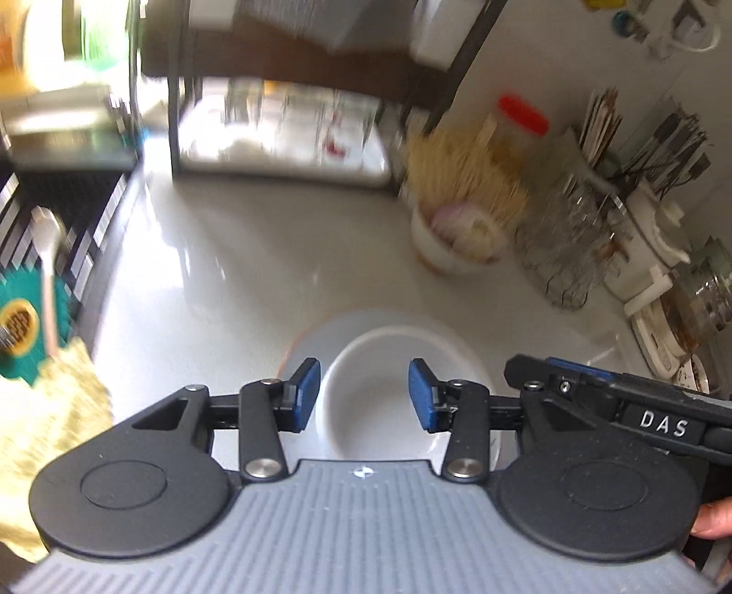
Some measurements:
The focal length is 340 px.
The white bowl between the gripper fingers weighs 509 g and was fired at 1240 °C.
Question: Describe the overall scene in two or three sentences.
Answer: A black gripper with blue fingertips is held over a pale kitchen counter, above dishes stacked between its jaws. A rack stands at the back, with a small bowl of food, a wire holder and various kitchen containers to the right. A yellow cloth, a spoon and a teal item with a sunflower-like design are on the left.

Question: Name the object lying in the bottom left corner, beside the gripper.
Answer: A crumpled yellow cloth

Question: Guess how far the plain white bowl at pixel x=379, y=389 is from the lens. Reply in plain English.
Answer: I'd say 26.5 centimeters.

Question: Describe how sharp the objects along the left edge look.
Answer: Blurry and out of focus

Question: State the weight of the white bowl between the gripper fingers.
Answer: The white bowl weighs 509 g.

